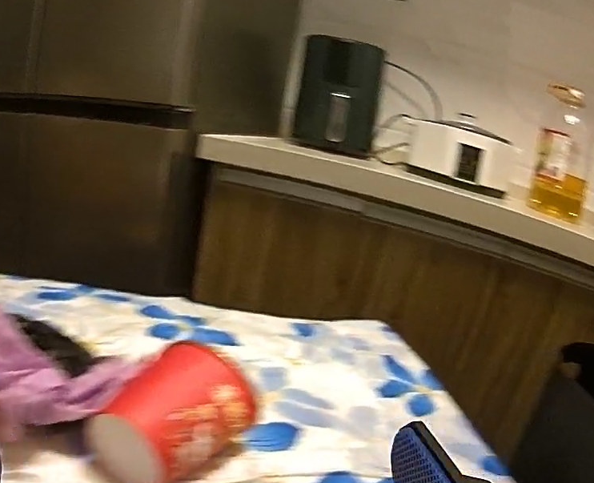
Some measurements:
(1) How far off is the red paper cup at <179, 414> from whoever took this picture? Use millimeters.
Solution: roughly 238 mm
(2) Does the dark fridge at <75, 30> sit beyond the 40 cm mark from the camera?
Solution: yes
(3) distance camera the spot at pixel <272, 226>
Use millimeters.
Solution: roughly 979 mm
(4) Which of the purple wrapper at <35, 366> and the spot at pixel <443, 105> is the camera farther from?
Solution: the spot at pixel <443, 105>
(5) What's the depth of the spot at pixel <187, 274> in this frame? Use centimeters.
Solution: roughly 104 cm
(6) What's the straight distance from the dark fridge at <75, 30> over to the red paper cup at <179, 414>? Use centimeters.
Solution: roughly 89 cm
